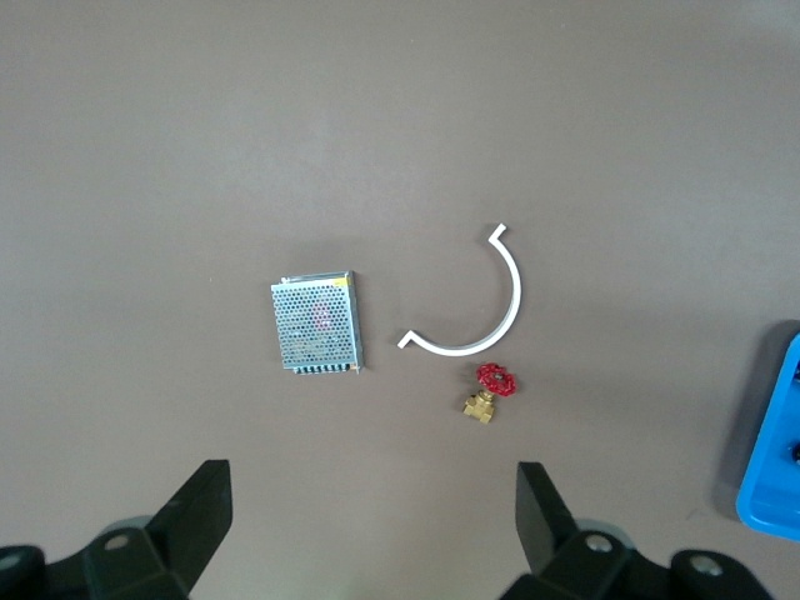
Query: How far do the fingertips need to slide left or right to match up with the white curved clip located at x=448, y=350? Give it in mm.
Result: About 65 mm right, I think.
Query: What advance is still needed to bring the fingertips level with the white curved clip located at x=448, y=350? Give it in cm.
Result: Roughly 44.2 cm ahead of the tips.
